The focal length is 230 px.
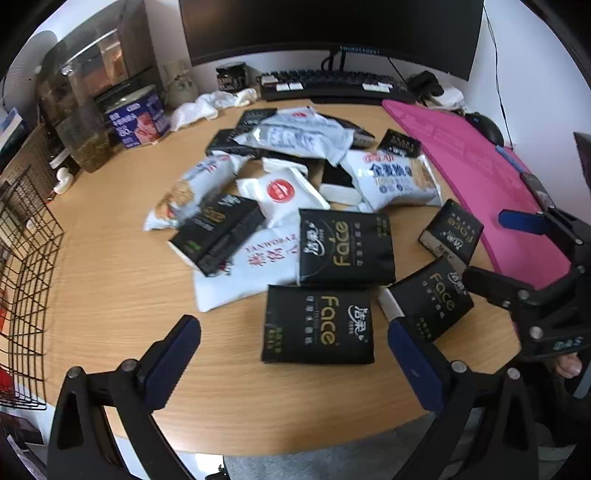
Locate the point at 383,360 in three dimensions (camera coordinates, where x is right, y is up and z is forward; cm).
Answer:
(5.5, -6.6, 11.8)

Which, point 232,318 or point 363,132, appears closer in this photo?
point 232,318

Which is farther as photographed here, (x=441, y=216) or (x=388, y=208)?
(x=388, y=208)

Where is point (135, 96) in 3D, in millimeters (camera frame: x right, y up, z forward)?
(-222, 219, 203)

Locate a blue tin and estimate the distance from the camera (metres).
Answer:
(136,116), 0.230 metres

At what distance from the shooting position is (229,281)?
14.0 cm

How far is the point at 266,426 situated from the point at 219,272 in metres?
0.10

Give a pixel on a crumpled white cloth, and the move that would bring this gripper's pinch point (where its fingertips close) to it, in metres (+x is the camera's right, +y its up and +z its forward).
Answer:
(214, 105), offset (-0.122, 0.263, 0.155)

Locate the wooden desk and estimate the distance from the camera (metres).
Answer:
[110, 288], 0.141 metres

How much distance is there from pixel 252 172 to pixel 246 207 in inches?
3.02

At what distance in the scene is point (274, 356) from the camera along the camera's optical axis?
106 mm

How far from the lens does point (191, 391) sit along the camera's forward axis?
10.7 cm

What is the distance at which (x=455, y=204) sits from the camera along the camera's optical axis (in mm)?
154

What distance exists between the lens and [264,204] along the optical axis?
162 millimetres

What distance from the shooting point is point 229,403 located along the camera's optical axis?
10.5 centimetres

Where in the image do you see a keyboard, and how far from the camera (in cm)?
[332,86], 30.8 cm

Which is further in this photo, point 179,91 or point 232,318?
point 179,91

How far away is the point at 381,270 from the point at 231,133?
20.4cm

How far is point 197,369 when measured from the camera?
4.53 inches

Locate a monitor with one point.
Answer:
[332, 29]

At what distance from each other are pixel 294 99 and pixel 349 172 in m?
0.25

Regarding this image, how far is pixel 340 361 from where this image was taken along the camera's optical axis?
0.11m

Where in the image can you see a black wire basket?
(26,280)
